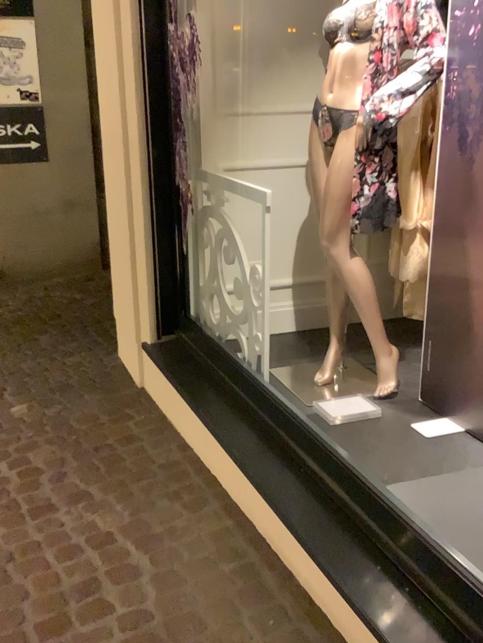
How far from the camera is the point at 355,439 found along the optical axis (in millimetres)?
2981

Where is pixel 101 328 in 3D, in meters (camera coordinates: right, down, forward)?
(-0.84, 0.04, 4.57)

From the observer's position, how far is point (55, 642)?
197 centimetres

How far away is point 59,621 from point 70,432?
1281 mm

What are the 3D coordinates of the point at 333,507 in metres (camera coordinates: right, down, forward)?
(0.25, 0.51, 2.09)

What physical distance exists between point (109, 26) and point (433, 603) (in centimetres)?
283

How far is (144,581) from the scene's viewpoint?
2196 millimetres

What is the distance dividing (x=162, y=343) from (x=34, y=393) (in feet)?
2.56

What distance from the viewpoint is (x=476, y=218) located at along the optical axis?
2420 millimetres

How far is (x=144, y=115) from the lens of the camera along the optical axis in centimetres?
325

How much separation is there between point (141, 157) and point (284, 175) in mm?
642

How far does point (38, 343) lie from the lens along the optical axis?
14.6 ft

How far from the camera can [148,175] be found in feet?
10.9

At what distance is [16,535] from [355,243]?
1866 mm

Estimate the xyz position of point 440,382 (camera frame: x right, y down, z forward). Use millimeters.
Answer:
(703, 215, 2683)

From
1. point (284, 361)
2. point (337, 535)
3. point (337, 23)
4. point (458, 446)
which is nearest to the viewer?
point (337, 535)

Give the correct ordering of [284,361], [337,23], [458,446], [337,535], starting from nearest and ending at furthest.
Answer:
1. [337,535]
2. [337,23]
3. [458,446]
4. [284,361]

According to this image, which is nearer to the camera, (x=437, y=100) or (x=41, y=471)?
(x=437, y=100)

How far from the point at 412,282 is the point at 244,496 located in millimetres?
1412

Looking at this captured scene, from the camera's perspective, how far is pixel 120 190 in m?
3.45

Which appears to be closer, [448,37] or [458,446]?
[448,37]

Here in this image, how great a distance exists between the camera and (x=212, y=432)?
2.75m
